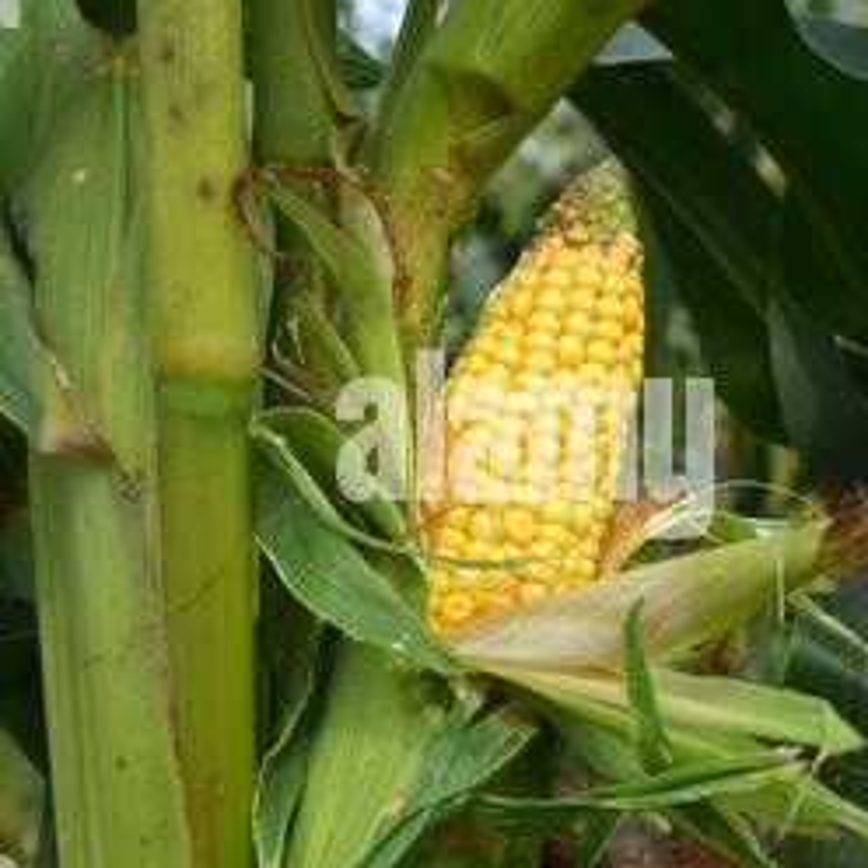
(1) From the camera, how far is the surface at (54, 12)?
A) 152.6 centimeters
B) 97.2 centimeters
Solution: B
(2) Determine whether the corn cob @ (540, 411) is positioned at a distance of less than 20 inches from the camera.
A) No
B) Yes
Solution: A
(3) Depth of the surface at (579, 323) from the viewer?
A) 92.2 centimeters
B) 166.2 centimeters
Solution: A
